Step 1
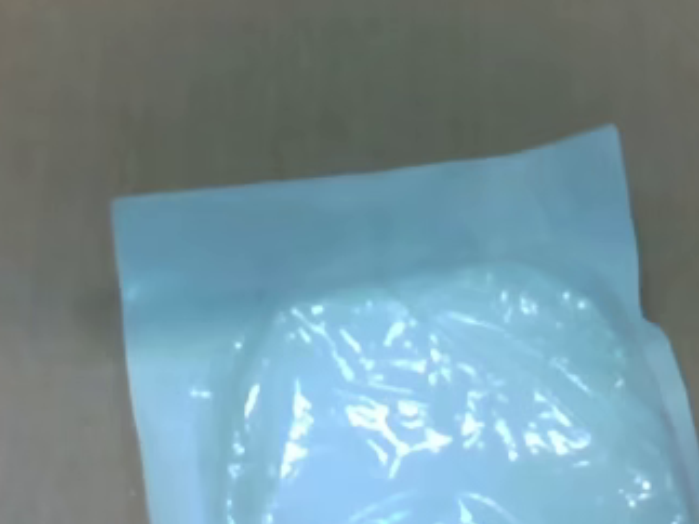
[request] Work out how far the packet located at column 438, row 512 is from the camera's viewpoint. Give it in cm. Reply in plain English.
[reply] Roughly 14.2 cm from the viewpoint.
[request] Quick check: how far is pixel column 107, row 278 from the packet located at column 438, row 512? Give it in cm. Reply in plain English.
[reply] 6.4 cm or so.
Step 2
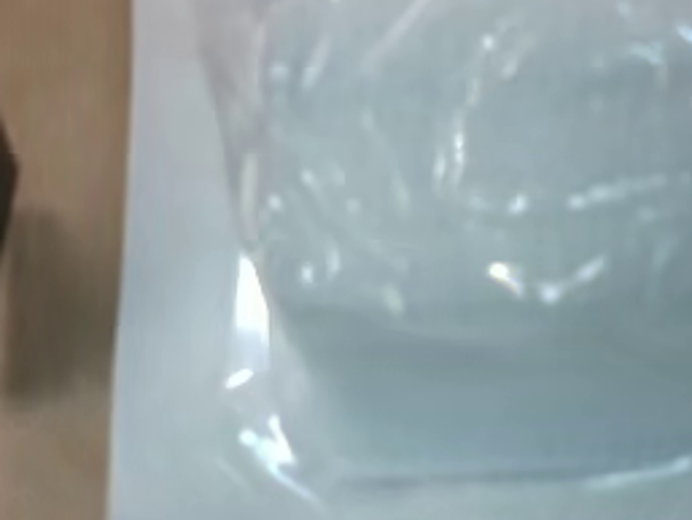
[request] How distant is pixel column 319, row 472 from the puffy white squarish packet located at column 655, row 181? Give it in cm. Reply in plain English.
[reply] Just about 3.1 cm.
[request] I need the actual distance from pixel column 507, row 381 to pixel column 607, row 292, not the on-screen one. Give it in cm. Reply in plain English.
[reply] About 0.9 cm apart.
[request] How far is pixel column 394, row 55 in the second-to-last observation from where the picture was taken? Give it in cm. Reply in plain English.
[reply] I'd say 19.5 cm.
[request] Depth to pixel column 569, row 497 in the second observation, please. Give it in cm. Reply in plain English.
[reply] The depth is 10.7 cm.
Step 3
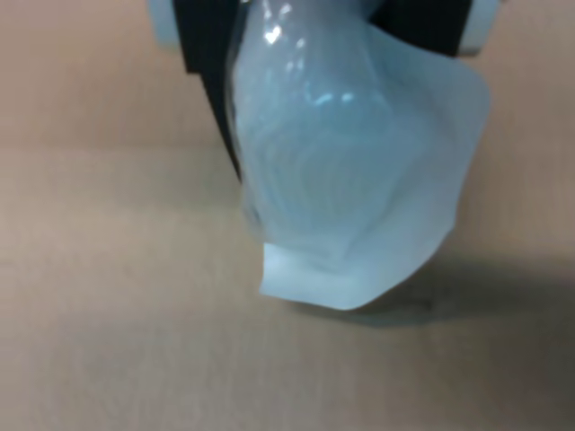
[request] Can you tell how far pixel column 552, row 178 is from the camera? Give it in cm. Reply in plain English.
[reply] Somewhere near 13.9 cm.
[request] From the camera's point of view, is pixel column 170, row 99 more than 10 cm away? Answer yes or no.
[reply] yes
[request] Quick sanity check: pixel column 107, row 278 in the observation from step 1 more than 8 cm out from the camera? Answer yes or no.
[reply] yes
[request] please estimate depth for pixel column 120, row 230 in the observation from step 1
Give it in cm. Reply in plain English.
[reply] Roughly 18.0 cm.
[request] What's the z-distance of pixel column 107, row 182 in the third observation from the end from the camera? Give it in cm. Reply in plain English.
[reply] Somewhere near 18.8 cm.
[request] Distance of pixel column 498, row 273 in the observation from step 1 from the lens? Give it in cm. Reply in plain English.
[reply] Pixel column 498, row 273 in the observation from step 1 sits about 15.3 cm away.
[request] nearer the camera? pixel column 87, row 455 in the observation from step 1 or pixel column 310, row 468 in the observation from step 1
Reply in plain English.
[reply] Pretty sure it's pixel column 310, row 468 in the observation from step 1.
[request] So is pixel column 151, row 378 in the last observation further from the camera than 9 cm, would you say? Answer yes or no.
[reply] yes
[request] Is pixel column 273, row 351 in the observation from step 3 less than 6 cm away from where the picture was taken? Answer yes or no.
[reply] no
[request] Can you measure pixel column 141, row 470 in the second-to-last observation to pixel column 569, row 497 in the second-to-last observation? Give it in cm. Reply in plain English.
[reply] I'd say 2.9 cm.
